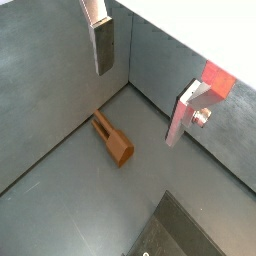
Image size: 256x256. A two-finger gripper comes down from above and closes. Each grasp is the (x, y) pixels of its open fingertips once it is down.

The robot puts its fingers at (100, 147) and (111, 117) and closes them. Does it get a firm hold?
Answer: Yes

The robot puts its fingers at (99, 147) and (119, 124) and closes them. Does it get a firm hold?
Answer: Yes

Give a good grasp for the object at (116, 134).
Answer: [[101, 166], [125, 125]]

